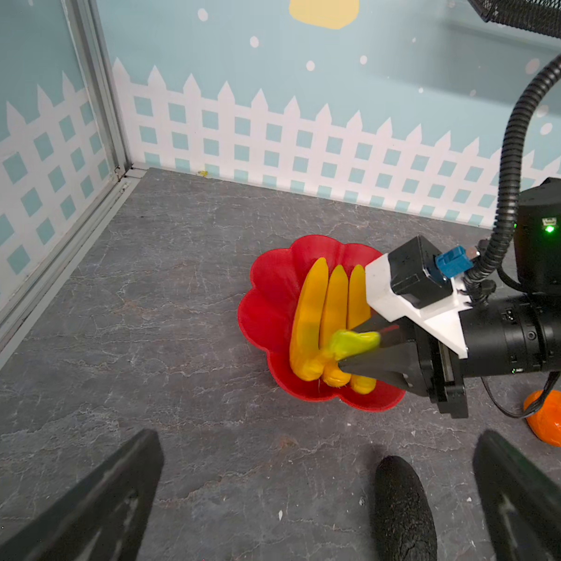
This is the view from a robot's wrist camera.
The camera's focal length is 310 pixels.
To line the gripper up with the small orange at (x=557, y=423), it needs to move 286 millimeters right.
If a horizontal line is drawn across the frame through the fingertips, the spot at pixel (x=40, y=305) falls above it.
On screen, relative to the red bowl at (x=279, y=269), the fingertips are lower.
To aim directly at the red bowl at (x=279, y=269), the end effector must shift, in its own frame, down.
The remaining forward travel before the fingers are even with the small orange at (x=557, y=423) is 187 millimeters.
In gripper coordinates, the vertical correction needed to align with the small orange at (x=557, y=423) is 226 millimeters down.
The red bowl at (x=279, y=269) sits 361 millimeters from the gripper's fingertips.
